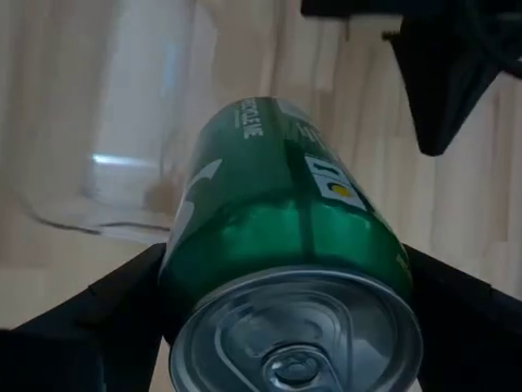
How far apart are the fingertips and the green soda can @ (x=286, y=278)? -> 4.0 cm
